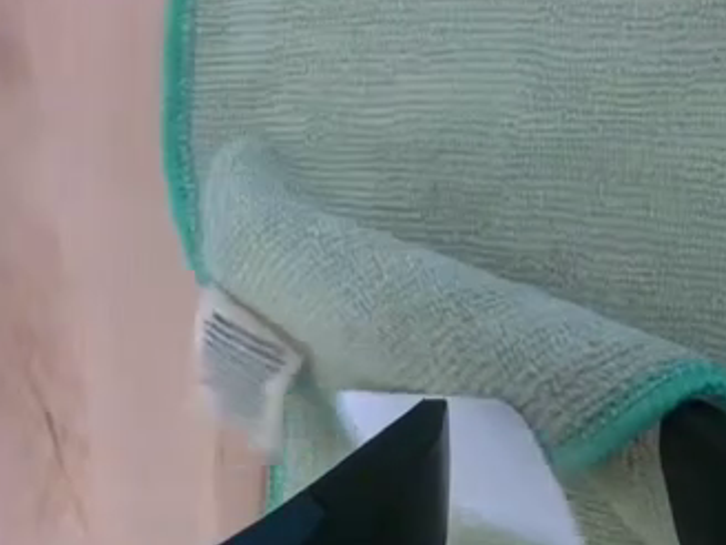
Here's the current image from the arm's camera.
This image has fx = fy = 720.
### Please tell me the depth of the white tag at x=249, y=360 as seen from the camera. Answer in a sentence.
The distance between the camera and the white tag at x=249, y=360 comes out to 0.17 m.

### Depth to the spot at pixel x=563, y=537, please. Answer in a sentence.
Looking through the camera, the spot at pixel x=563, y=537 is about 0.14 m away.

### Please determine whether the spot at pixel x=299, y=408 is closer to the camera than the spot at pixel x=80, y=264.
yes

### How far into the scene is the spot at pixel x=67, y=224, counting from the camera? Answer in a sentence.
Seen from the camera, the spot at pixel x=67, y=224 lies at a depth of 0.21 m.

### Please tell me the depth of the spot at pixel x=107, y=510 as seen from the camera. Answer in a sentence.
The distance between the camera and the spot at pixel x=107, y=510 comes out to 0.22 m.

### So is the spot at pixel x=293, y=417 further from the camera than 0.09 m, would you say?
yes

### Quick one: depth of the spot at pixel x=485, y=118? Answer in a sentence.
The camera sees the spot at pixel x=485, y=118 at a depth of 0.15 m.

